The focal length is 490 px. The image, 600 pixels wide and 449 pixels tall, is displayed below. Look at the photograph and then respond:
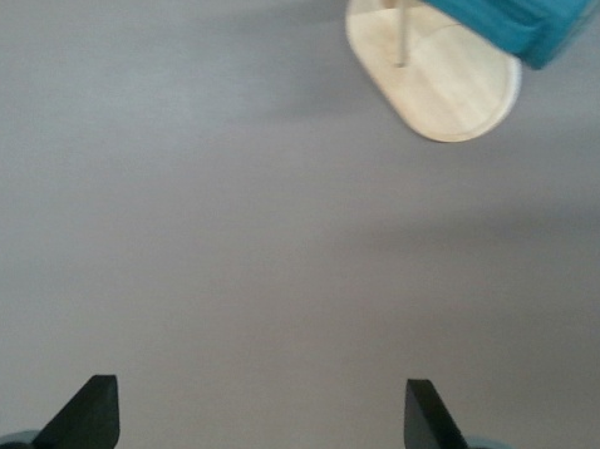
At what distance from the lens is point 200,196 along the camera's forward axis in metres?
0.60

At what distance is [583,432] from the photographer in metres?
0.64

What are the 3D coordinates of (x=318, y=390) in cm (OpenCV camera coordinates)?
(2.4, 22.3, 65.2)

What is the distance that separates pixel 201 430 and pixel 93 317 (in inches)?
8.56

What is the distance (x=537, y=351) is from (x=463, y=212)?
208mm

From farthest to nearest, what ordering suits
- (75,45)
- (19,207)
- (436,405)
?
(19,207)
(75,45)
(436,405)

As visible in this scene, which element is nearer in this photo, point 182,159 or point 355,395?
point 182,159

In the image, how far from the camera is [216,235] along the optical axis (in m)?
0.61

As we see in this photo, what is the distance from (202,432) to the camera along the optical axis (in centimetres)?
68.0

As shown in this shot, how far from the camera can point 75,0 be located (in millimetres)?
561

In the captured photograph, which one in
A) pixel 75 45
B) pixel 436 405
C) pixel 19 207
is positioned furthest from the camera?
pixel 19 207

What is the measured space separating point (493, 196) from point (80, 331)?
0.56m

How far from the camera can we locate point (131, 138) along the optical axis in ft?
1.95

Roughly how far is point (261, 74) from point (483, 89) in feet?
0.83

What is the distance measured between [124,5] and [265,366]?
481 millimetres

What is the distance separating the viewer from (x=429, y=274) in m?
0.60

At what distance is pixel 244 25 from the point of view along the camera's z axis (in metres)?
0.56

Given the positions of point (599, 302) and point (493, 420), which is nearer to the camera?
point (599, 302)

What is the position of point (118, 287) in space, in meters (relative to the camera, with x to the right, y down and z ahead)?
(-0.240, 0.084, 0.640)

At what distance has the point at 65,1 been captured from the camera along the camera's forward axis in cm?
56.2

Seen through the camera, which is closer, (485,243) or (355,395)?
(485,243)

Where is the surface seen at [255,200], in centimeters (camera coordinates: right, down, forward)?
(-5.5, -3.0, 60.0)

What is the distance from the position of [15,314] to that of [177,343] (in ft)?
0.75
